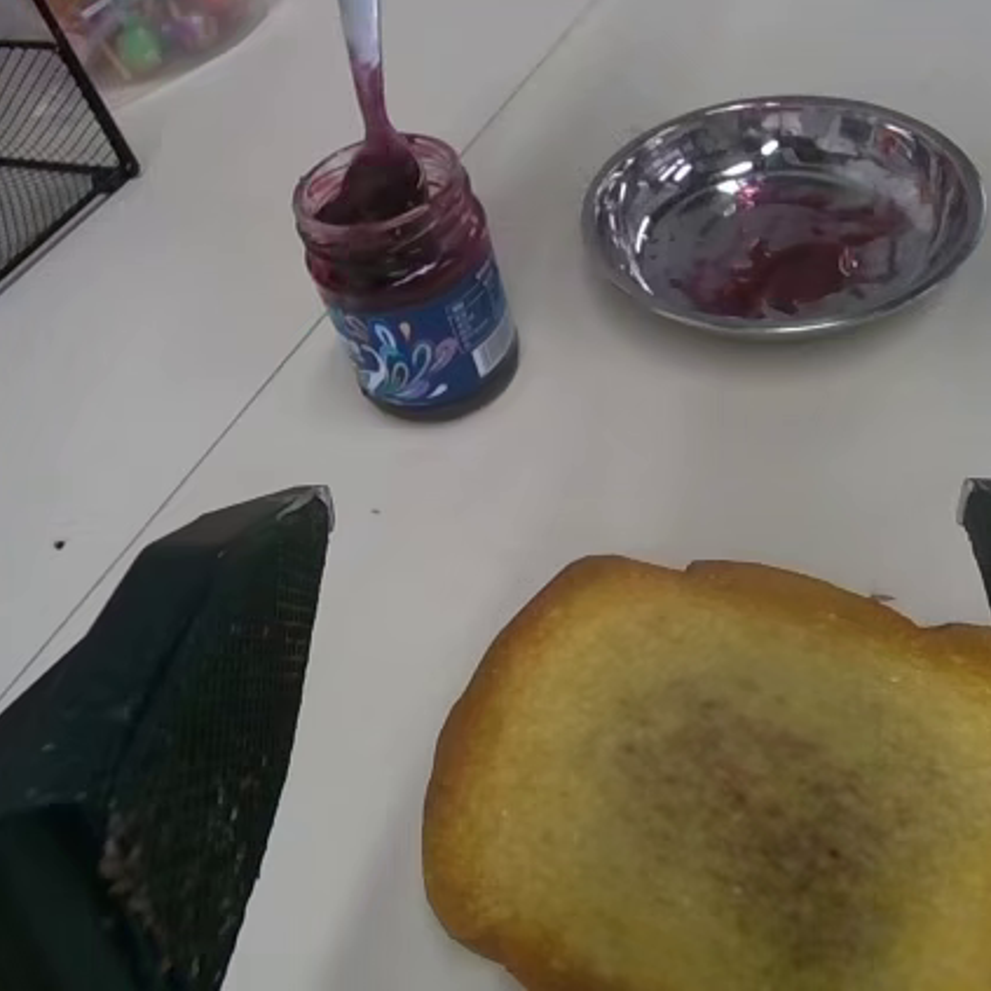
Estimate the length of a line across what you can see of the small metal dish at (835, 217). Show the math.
True size ~ 13.8 cm
Opposite edges: (584, 217), (982, 217)
Size in pixels = 982 - 584 = 398 px
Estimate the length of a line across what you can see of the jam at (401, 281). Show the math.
True size ~ 5.3 cm
Opposite edges: (326, 302), (493, 257)
Size in pixels = sqrt((493 - 326)**2 + (302 - 257)**2) = 173 px
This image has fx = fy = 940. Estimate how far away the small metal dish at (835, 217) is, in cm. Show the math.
Depth = focal length * true size / size in pixels = 940 * 13.8 / 398 = 32.6 cm
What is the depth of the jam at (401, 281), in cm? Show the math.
Depth = focal length * true size / size in pixels = 940 * 5.3 / 173 = 28.8 cm
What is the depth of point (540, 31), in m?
0.505
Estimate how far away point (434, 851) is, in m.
0.206
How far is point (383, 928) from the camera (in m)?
0.212
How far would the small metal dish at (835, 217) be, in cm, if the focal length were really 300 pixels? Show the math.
Depth = focal length * true size / size in pixels = 300 * 13.8 / 398 = 10.4 cm
